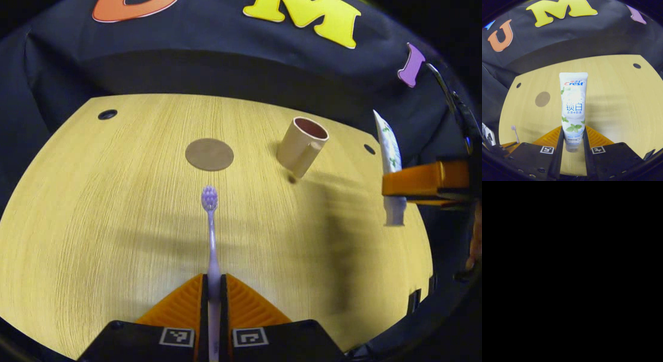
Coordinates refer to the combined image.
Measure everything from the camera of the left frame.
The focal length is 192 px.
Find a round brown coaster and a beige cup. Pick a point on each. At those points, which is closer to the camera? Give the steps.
Round brown coaster: pixel (209, 154), depth ≈ 34.7 cm
Beige cup: pixel (299, 145), depth ≈ 29.7 cm
Compare the depths: 29.7 < 34.7
Answer: beige cup
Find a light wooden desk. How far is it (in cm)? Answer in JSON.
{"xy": [105, 220], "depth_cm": 24.8}
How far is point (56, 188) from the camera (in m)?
0.26
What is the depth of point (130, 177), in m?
0.30
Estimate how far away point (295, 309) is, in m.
0.21
